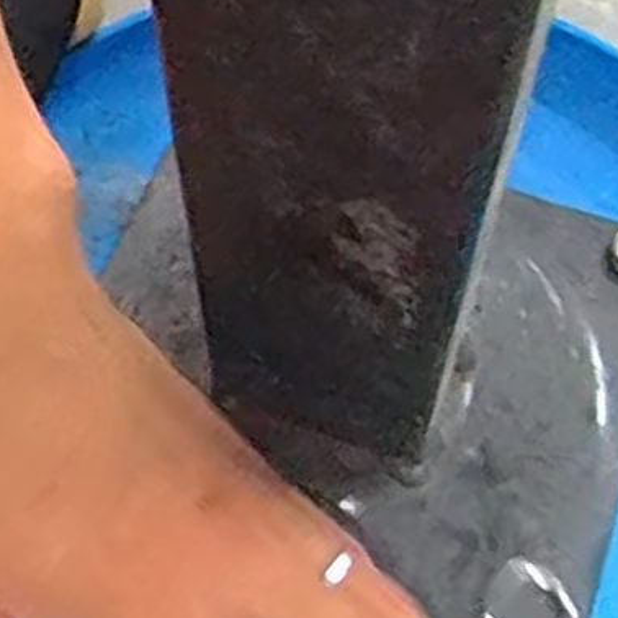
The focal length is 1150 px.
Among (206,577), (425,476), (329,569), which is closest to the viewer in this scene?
(206,577)

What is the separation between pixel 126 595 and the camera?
0.689 feet

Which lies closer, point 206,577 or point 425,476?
point 206,577

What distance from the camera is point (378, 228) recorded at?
0.210m

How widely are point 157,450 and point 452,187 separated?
0.260 ft

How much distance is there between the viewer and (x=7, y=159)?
24.0 centimetres

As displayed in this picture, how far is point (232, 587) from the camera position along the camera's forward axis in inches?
8.60

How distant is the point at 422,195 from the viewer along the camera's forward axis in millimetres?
195

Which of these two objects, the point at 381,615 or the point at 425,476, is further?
the point at 425,476

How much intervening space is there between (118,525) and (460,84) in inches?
4.04

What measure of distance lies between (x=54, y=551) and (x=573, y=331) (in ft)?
0.595

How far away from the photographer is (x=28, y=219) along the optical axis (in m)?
0.241

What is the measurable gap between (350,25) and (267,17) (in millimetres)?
13

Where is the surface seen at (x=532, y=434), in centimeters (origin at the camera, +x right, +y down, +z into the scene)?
(6.2, 3.4, 32.6)

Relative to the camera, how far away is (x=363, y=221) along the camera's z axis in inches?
8.25

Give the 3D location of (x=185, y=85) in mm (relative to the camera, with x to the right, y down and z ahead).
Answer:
(-21, -38, 192)

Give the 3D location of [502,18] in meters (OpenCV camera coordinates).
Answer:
(0.026, -0.039, 0.153)

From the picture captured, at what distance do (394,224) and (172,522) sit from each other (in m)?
0.069

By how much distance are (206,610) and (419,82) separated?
10.4 cm

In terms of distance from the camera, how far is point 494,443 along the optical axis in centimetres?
32.1

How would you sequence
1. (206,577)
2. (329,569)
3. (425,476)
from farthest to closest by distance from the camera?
(425,476) → (329,569) → (206,577)

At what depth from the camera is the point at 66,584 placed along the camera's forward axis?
0.692ft
